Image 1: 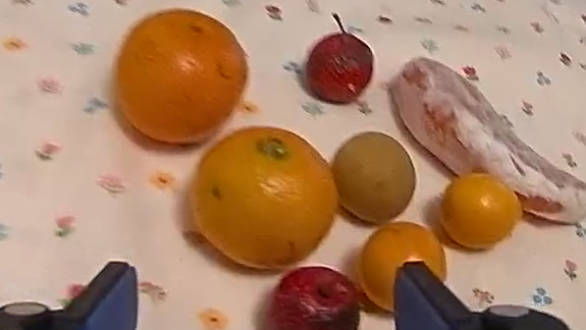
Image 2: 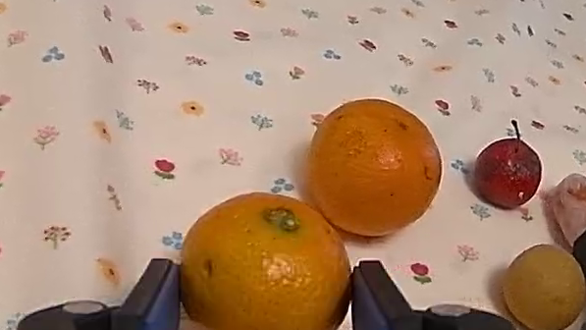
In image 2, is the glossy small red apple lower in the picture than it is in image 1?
yes
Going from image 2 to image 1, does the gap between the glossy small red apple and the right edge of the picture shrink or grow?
grow
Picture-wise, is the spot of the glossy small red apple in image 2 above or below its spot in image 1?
below
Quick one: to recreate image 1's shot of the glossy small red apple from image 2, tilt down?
yes
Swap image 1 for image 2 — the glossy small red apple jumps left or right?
right
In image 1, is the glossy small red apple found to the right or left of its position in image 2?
left
